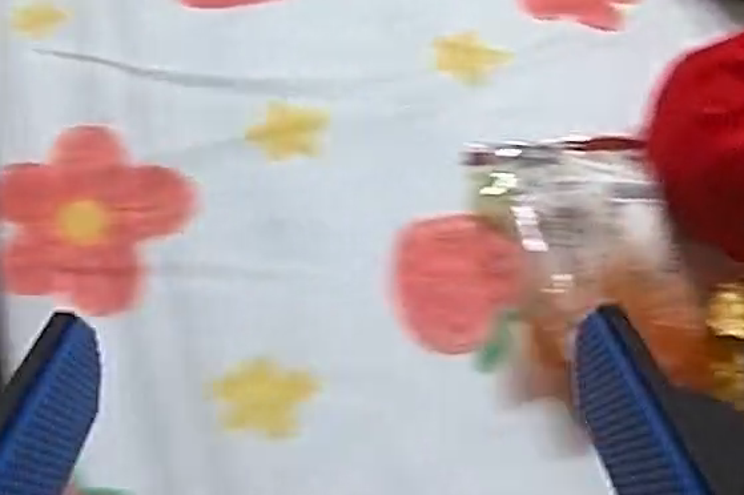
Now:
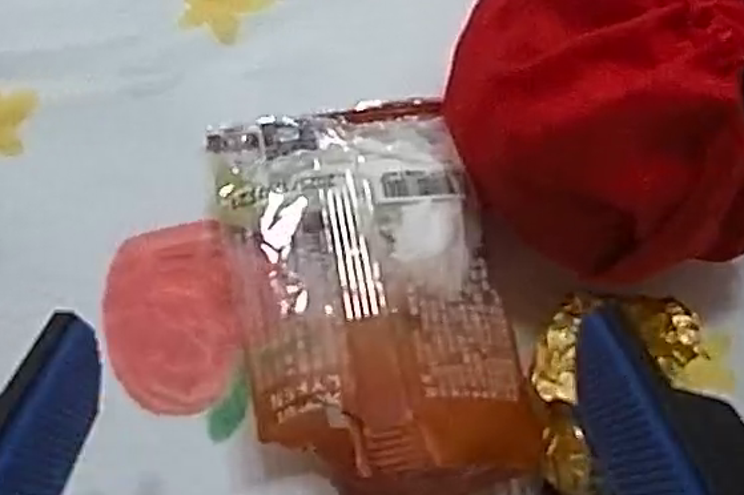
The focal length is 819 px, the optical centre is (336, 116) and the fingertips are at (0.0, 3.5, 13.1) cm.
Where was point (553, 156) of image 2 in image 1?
[738, 173]
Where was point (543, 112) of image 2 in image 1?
[733, 143]
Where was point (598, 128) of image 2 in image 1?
out of view
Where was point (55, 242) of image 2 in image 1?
[352, 224]
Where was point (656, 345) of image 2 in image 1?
out of view
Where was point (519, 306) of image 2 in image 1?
[700, 279]
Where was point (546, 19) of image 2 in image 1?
[731, 80]
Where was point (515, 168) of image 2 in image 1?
[713, 180]
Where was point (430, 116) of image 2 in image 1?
[630, 148]
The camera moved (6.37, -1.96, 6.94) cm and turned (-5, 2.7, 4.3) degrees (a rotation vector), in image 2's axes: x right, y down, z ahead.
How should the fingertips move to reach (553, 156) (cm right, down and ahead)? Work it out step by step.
Match in image 1: (738, 173)
Lens distortion: too large to triangulate
Depth by eye ≈ 15.1 cm
Right of the camera = (x − centre x) × depth ÷ focal length = (553 − 336) × 15.1 ÷ 819 = 4.0 cm
Down from the camera = (y − centre y) × depth ÷ focal length = (156 − 116) × 15.1 ÷ 819 = 0.7 cm
From the fingertips = (right, down, depth) − fingertips = (4.0, 0.7, 15.1) − (0.0, 3.5, 13.1) = (4.0, -2.8, 2.0) cm
If I closed now, would that point be between the fingertips? no
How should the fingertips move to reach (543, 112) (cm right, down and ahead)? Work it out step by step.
Match in image 1: (733, 143)
Lens distortion: too large to triangulate
Depth by eye ≈ 15.2 cm
Right of the camera = (x − centre x) × depth ÷ focal length = (543 − 336) × 15.2 ÷ 819 = 3.8 cm
Down from the camera = (y − centre y) × depth ÷ focal length = (112 − 116) × 15.2 ÷ 819 = -0.1 cm
From the fingertips = (right, down, depth) − fingertips = (3.8, -0.1, 15.2) − (0.0, 3.5, 13.1) = (3.8, -3.6, 2.1) cm
If I closed now, would that point be between the fingertips? no
